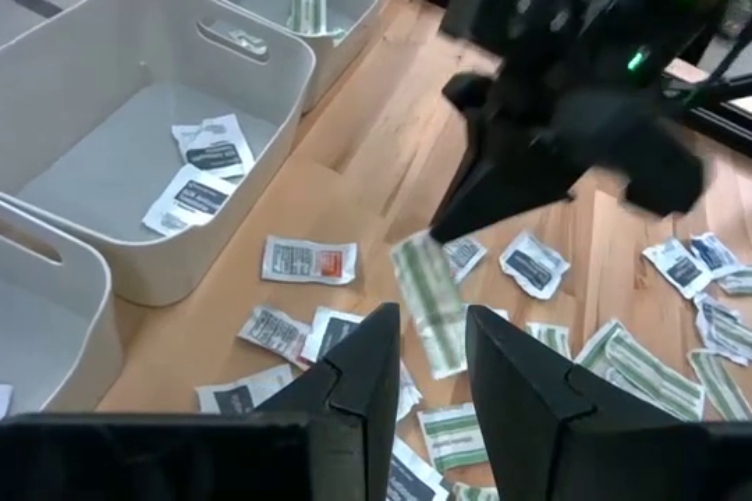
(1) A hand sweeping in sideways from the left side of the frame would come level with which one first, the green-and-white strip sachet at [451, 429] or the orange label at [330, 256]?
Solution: the orange label
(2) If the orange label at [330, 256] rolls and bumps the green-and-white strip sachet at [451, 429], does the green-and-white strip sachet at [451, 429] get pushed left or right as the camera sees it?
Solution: right
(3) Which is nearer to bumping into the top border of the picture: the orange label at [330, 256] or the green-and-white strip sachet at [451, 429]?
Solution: the orange label
